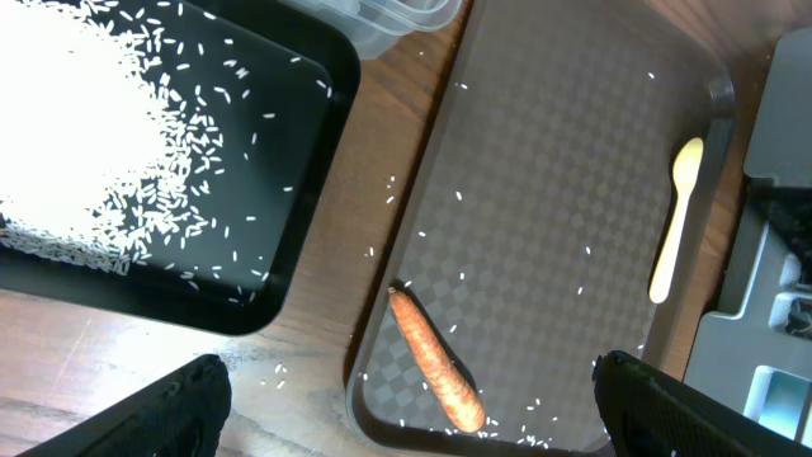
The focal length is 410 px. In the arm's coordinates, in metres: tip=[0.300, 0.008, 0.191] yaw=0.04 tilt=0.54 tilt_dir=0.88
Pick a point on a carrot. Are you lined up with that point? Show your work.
Carrot: pixel (461, 404)
Going straight down, the gripper lands at: (298, 261)
Gap right in the picture ≈ 0.111 m
Gap up in the picture ≈ -0.107 m
Picture right, in the arm's axes = (cos(yaw), sin(yaw)) = (cos(0.04), sin(0.04)) = (0.999, 0.040)
Picture up, in the arm's axes = (-sin(yaw), cos(yaw)) = (-0.040, 0.999)
Move = gap right × picture right + gap up × picture up = 0.111 × (0.999, 0.040) + (-0.107) × (-0.040, 0.999) = (0.115, -0.102) m
New position = tip + move = (0.300, 0.008) + (0.115, -0.102) = (0.415, -0.094) m
Length of the move = √(0.115² + (-0.102)²) = 0.154 m
Lined up (within 0.02 m)? 0.154 ≥ 0.02, so no
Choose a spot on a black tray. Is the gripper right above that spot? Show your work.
Black tray: pixel (585, 90)
Going straight down, the gripper lands at: (298, 261)
Gap right in the picture ≈ 0.239 m
Gap up in the picture ≈ 0.138 m
Picture right, in the arm's axes = (cos(yaw), sin(yaw)) = (cos(0.04), sin(0.04)) = (0.999, 0.040)
Picture up, in the arm's axes = (-sin(yaw), cos(yaw)) = (-0.040, 0.999)
Move = gap right × picture right + gap up × picture up = 0.239 × (0.999, 0.040) + 0.138 × (-0.040, 0.999) = (0.233, 0.147) m
New position = tip + move = (0.300, 0.008) + (0.233, 0.147) = (0.533, 0.155) m
Length of the move = √(0.233² + 0.147²) = 0.275 m
Lined up (within 0.02 m)? 0.275 ≥ 0.02, so no
